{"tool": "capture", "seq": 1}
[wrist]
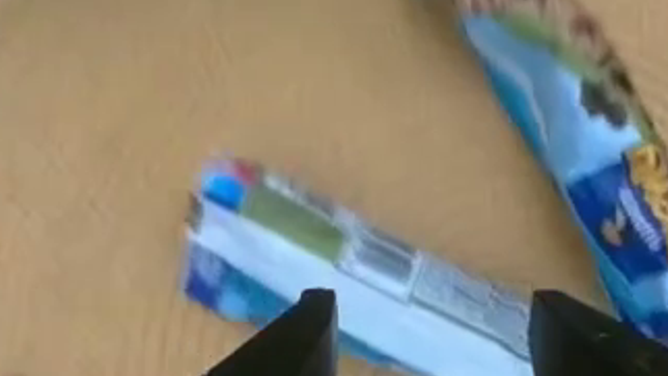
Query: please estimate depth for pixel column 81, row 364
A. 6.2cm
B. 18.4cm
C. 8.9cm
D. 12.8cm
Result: B. 18.4cm
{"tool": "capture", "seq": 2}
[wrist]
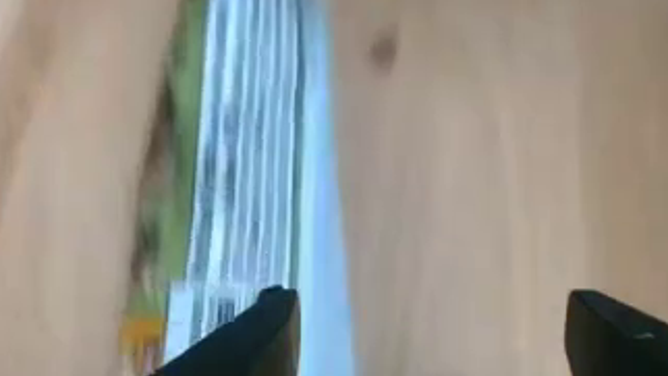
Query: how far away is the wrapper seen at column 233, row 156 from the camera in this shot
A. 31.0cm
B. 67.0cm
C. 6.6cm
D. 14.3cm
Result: D. 14.3cm
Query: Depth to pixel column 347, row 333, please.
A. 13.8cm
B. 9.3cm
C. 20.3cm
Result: A. 13.8cm
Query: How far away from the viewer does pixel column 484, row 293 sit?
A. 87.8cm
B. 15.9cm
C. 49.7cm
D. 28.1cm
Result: B. 15.9cm
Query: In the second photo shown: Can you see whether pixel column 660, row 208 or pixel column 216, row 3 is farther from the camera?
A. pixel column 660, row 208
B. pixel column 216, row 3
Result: A. pixel column 660, row 208
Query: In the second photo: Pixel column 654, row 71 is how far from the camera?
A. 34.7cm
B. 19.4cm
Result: B. 19.4cm
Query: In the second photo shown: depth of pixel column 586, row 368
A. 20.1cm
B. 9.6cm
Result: B. 9.6cm
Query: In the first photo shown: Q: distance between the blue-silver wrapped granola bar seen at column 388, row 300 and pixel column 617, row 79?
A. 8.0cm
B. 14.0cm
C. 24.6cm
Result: A. 8.0cm
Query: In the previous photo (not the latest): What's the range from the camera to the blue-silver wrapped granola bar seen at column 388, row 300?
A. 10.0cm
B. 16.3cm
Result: B. 16.3cm
